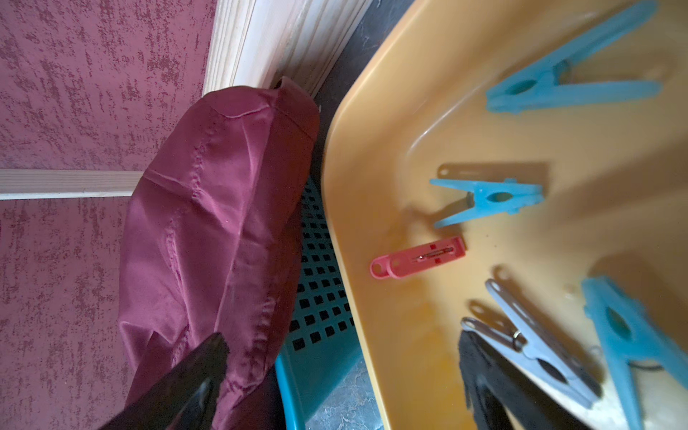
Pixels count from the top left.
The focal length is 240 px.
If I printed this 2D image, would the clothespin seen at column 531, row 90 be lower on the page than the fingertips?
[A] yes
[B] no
[B] no
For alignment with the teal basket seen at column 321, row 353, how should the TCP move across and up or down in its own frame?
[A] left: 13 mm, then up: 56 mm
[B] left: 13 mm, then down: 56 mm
[B] left: 13 mm, then down: 56 mm
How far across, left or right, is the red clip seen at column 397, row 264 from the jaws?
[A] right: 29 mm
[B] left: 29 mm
[A] right: 29 mm
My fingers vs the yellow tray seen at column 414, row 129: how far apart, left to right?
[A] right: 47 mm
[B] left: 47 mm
[A] right: 47 mm
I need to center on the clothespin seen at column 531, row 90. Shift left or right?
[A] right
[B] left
[A] right
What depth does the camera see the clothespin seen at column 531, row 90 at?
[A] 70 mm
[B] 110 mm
[B] 110 mm
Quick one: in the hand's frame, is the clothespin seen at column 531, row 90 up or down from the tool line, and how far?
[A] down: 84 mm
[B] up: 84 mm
[B] up: 84 mm
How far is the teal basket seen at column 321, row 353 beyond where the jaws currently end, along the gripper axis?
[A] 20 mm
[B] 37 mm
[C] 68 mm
[B] 37 mm
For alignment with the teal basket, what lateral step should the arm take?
left: 13 mm
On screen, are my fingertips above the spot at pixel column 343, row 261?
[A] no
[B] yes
[A] no
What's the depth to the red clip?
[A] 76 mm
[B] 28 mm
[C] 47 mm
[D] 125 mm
[D] 125 mm
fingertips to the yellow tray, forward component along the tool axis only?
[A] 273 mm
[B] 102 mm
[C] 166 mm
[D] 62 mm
[B] 102 mm
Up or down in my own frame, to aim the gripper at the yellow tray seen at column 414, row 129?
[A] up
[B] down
[A] up
